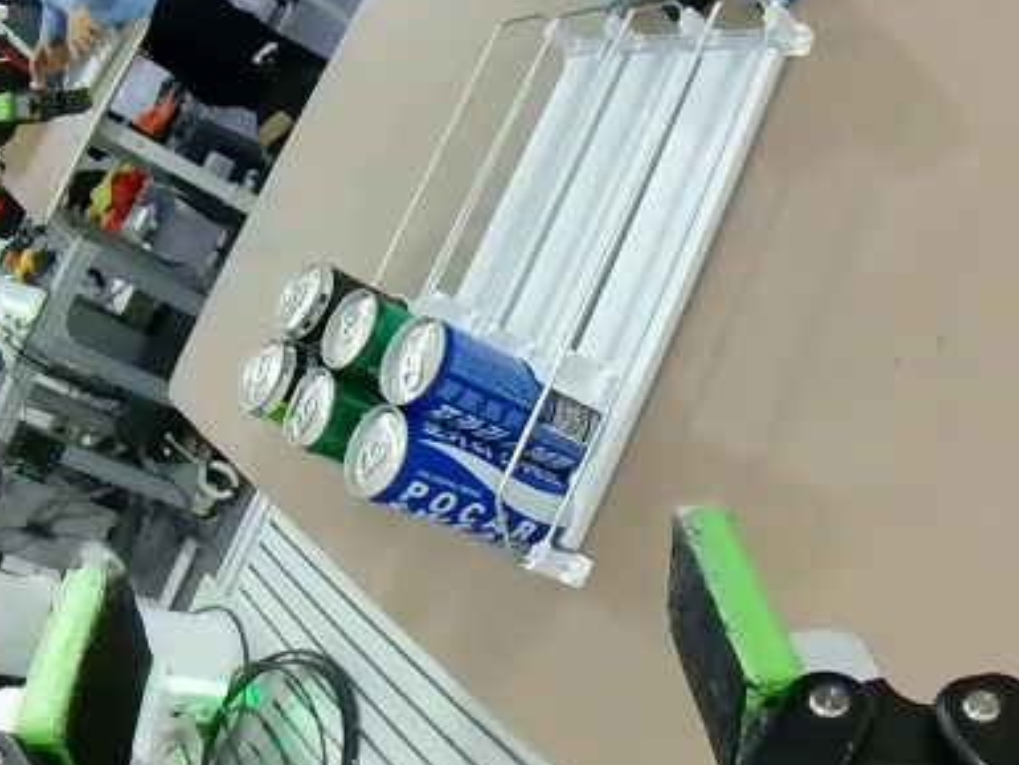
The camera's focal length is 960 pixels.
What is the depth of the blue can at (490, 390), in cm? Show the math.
Real span ≈ 5.0 cm
Edges: (469, 435), (509, 354)
Span in pixels = √((509 − 469)² + (435 − 354)²) = 90 px
Distance from the camera = focal length × real span ÷ span in pixels = 960 × 5.0 ÷ 90 = 53.3 cm
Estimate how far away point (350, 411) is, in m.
0.569
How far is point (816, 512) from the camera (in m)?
0.458
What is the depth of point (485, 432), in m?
0.530
